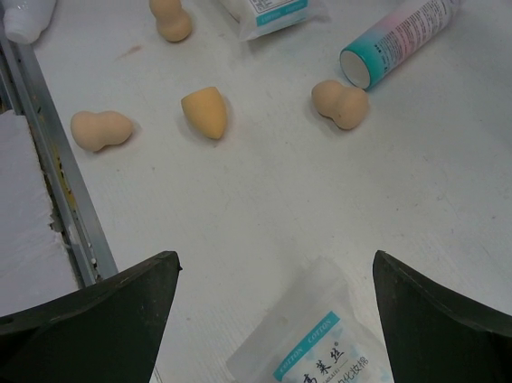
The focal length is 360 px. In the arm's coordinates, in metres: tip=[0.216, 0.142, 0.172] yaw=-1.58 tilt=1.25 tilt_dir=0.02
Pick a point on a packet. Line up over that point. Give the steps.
Packet: at (310, 356)
Going straight down, the gripper lands at: (296, 304)
Gap right in the picture ≈ 0.011 m
Gap up in the picture ≈ -0.038 m
Picture right, in the arm's axes = (cos(yaw), sin(yaw)) = (cos(-1.58), sin(-1.58)) = (-0.009, -1.000)
Picture up, in the arm's axes = (-sin(yaw), cos(yaw)) = (1.000, -0.009)
Move = gap right * picture right + gap up * picture up = 0.011 * (-0.009, -1.000) + (-0.038) * (1.000, -0.009) = (-0.038, -0.011) m
Target = tip + move = (0.216, 0.142) + (-0.038, -0.011) = (0.178, 0.131) m
Length of the move = sqrt((-0.038)^2 + (-0.011)^2) = 0.040 m
Lined up before the move (within 0.02 m)? 0.040 >= 0.02, so no
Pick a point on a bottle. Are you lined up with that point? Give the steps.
Bottle: at (409, 27)
Going straight down, the gripper lands at: (296, 304)
Gap right in the picture ≈ 0.107 m
Gap up in the picture ≈ 0.249 m
Picture right, in the arm's axes = (cos(yaw), sin(yaw)) = (cos(-1.58), sin(-1.58)) = (-0.009, -1.000)
Picture up, in the arm's axes = (-sin(yaw), cos(yaw)) = (1.000, -0.009)
Move = gap right * picture right + gap up * picture up = 0.107 * (-0.009, -1.000) + 0.249 * (1.000, -0.009) = (0.248, -0.109) m
Target = tip + move = (0.216, 0.142) + (0.248, -0.109) = (0.464, 0.033) m
Length of the move = sqrt(0.248^2 + (-0.109)^2) = 0.271 m
Lined up (within 0.02 m)? 0.271 >= 0.02, so no
